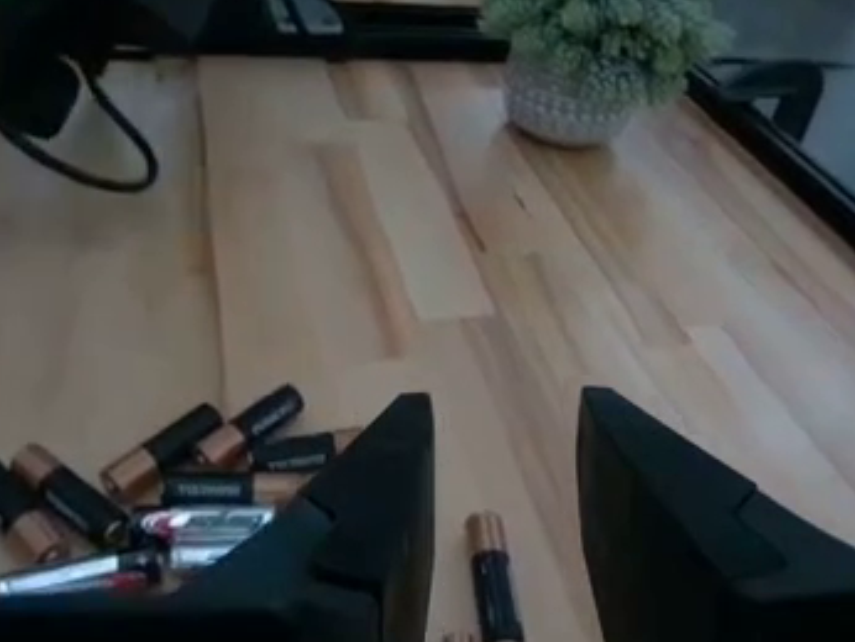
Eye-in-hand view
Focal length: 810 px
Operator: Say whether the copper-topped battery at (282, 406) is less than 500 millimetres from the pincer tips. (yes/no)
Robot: yes
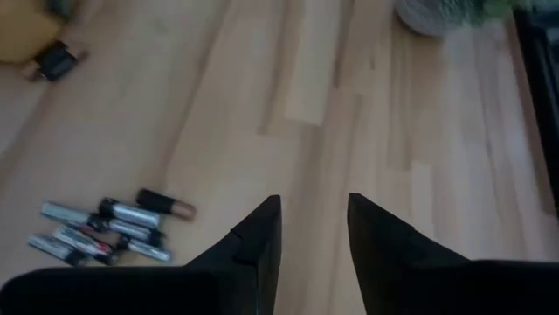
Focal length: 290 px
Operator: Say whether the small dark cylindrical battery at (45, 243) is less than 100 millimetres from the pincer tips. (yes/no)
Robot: no
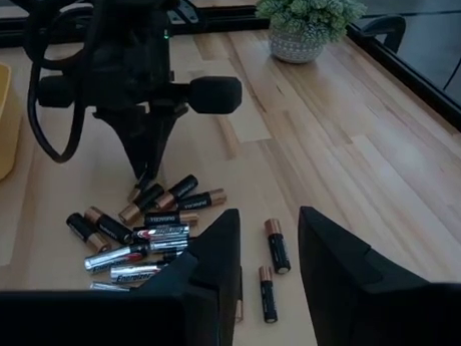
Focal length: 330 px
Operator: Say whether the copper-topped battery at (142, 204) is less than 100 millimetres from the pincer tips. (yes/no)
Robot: no
